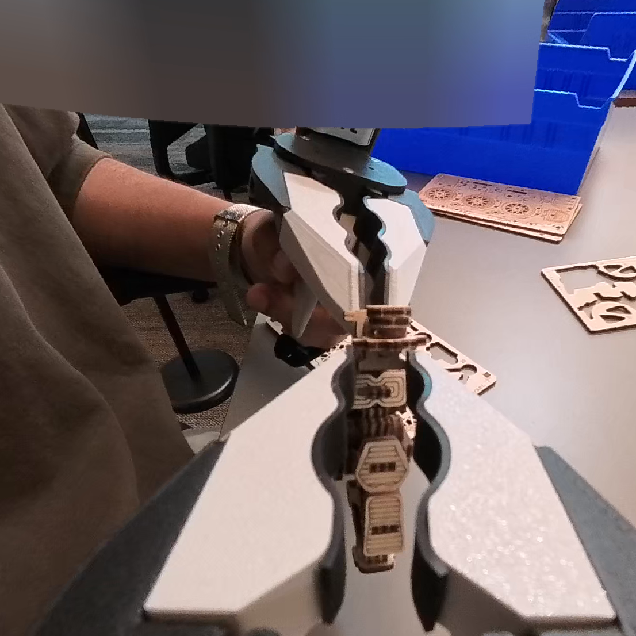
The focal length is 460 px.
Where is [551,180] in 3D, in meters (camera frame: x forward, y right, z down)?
(0.506, 0.260, -0.147)

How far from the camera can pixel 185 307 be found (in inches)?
67.32

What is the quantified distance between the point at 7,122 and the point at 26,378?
0.135m

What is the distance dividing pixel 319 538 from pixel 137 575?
0.027m

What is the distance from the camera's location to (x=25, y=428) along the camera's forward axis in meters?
0.230

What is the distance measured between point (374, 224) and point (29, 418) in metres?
0.184

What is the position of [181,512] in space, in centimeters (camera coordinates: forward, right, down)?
(7.8, -2.2, 3.3)

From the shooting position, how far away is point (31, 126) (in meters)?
0.351

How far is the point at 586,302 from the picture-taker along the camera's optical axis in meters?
0.356

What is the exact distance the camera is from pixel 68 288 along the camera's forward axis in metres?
0.291

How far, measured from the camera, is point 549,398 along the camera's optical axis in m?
0.286

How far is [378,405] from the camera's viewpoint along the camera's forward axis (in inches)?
5.29

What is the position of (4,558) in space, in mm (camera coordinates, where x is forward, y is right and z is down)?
(200, -129, 102)

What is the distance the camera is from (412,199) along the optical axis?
257mm

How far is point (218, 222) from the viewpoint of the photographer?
1.095ft
